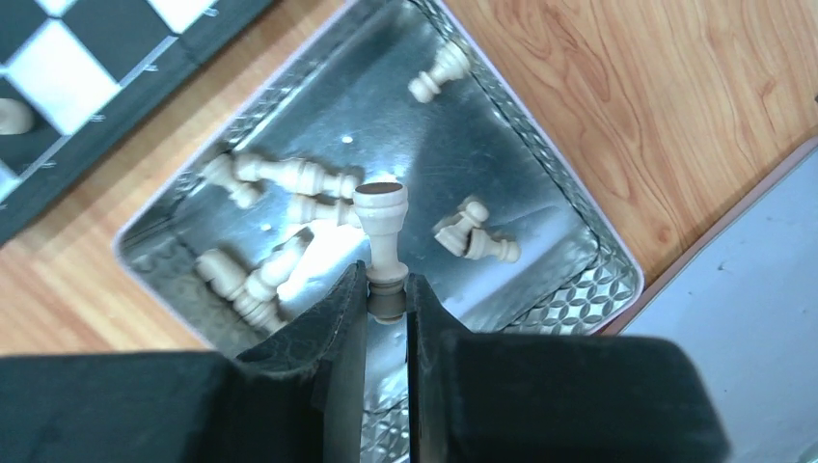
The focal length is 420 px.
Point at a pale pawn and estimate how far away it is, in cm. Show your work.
Pixel: (452, 65)
Edges: (416, 99), (463, 52)
Apparent size = sqrt((463 - 416)^2 + (99 - 52)^2) = 66 px
Real size ≈ 2.8 cm
Distance = focal length * real size / apparent size = 420 * 2.8 / 66 = 17.8 cm
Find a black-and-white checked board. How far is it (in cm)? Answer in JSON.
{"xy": [97, 55], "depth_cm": 18.0}
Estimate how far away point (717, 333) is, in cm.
23.7
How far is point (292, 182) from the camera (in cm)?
19.7
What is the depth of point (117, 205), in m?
0.22
